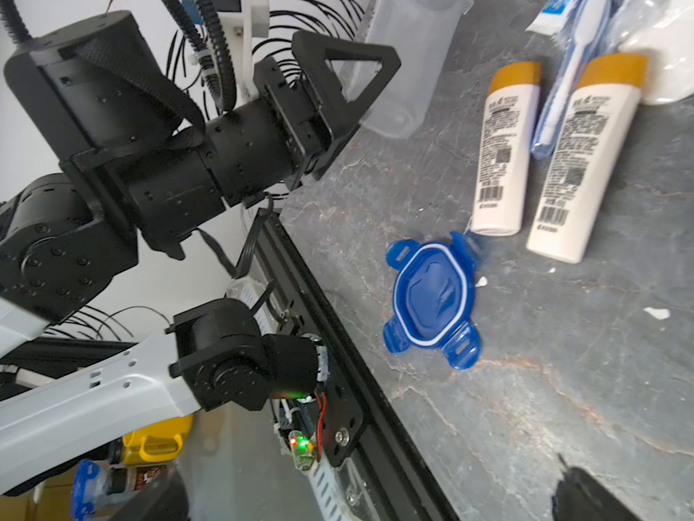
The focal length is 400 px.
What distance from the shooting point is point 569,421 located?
9.28 inches

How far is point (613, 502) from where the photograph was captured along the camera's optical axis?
0.254 ft

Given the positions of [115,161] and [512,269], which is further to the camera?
[512,269]

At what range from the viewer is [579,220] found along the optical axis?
9.06 inches

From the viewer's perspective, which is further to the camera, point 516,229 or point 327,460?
point 327,460

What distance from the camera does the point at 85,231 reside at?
24.1cm

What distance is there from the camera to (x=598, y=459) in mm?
219

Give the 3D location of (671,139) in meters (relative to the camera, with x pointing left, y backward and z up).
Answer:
(-0.187, -0.219, 0.065)

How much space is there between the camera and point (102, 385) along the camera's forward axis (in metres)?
0.34

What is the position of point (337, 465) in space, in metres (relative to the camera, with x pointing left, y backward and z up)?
(0.009, -0.389, -0.185)

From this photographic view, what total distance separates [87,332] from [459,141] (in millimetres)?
643

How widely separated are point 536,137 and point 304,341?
0.948ft

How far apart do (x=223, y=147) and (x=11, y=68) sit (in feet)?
0.34

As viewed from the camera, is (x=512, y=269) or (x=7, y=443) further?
(x=7, y=443)

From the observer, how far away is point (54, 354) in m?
0.63

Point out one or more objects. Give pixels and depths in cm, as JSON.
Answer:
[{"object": "blue toothbrush", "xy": [564, 73], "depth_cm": 25.9}]

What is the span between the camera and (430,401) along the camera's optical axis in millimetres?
325

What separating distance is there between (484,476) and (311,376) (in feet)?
0.65
